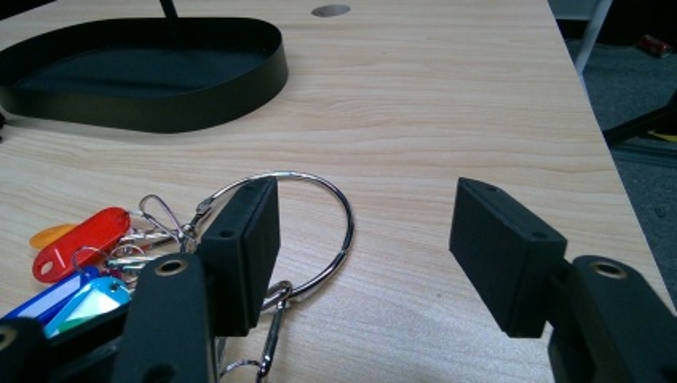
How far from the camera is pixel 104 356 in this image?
2.42 inches

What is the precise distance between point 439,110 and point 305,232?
0.138 meters

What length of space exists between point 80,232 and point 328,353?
13.5cm

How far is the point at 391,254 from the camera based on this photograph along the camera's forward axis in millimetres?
163

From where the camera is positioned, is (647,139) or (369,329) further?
(647,139)

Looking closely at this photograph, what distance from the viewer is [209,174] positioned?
218 millimetres

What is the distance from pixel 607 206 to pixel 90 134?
0.343 metres

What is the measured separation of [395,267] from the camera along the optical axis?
0.158m

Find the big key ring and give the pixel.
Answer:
(320, 230)

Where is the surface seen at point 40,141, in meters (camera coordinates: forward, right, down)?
(0.265, -0.229, -0.039)

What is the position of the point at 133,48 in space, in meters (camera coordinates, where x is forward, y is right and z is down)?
(0.392, -0.233, -0.162)

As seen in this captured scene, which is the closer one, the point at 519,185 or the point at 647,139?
the point at 519,185

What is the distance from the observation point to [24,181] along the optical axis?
0.230m

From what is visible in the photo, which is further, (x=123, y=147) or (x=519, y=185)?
(x=123, y=147)

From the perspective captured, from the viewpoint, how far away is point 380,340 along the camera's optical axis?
5.29 inches

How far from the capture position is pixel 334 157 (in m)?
0.219

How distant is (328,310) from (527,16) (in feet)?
1.238

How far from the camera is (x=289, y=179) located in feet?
0.681
